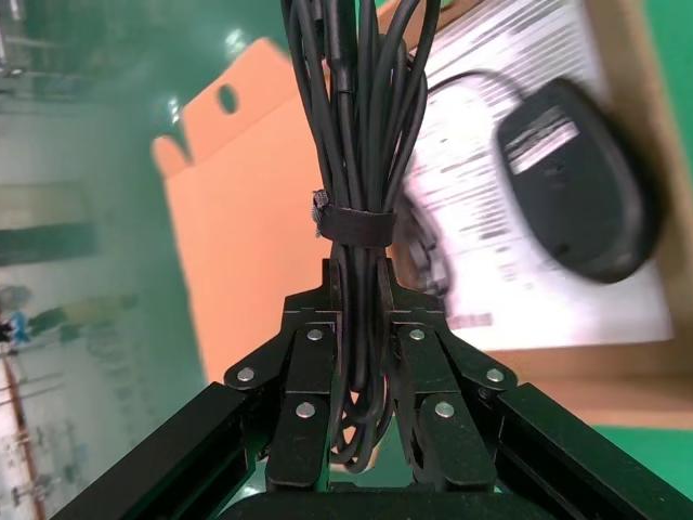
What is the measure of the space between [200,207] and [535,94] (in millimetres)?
338

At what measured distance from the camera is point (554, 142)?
0.234m

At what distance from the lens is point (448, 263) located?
1.021ft

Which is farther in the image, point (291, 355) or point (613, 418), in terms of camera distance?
point (613, 418)

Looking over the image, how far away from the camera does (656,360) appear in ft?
0.780

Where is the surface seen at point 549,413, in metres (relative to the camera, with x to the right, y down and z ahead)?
(0.042, 0.032, 0.098)

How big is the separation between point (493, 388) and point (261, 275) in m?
0.335

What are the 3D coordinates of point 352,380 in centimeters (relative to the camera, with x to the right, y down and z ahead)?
(0.2, 4.0, 15.4)

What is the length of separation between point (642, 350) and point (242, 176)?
32.6 cm

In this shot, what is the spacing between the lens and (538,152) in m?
0.241

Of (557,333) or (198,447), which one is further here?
(557,333)

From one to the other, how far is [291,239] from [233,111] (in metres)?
0.129

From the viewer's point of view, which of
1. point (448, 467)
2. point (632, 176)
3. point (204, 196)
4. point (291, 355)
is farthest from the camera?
point (204, 196)

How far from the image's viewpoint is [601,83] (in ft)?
0.770

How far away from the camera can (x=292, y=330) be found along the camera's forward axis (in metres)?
0.129

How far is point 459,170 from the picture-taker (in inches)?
11.63

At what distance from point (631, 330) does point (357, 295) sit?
17.3 cm

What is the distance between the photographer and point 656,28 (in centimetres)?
21.8

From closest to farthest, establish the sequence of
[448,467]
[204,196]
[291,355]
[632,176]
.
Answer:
[448,467] → [291,355] → [632,176] → [204,196]

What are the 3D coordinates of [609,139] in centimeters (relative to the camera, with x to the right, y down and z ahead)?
(11.8, -5.5, 21.6)

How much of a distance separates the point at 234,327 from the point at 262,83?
228 millimetres

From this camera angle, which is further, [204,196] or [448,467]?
[204,196]

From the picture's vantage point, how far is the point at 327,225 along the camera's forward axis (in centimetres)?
14.3
